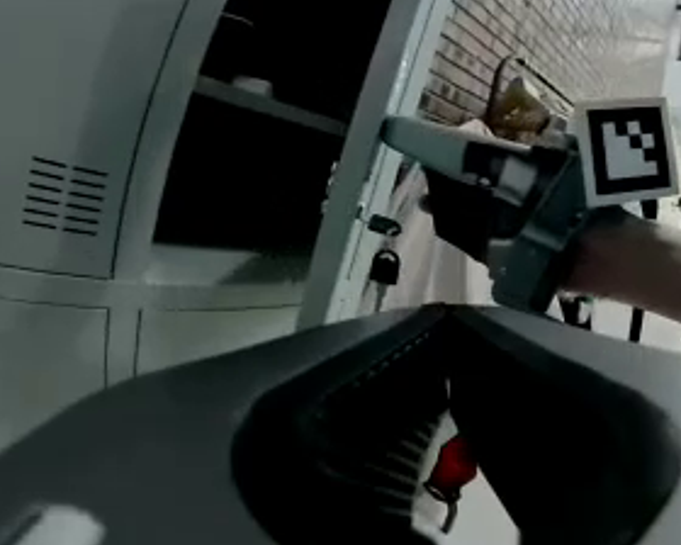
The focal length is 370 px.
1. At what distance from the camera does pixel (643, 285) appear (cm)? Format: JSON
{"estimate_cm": 18.3}
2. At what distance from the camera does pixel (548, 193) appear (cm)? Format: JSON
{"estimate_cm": 18.1}
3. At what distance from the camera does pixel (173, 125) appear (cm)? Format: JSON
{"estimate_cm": 32.6}
